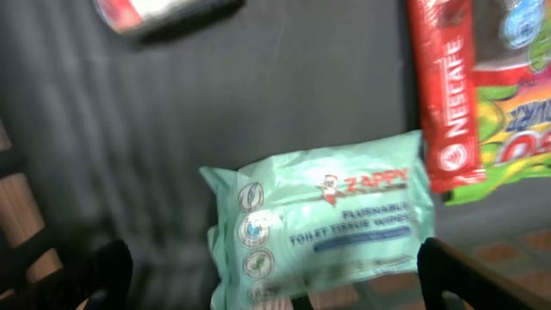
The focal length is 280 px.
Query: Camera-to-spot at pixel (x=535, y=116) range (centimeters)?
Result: 14.3 centimeters
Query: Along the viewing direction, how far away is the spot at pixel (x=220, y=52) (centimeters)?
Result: 12.6 centimeters
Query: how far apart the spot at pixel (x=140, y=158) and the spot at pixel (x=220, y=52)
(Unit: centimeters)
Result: 6.2 centimeters
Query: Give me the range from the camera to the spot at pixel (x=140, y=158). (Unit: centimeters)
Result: 13.1 centimeters
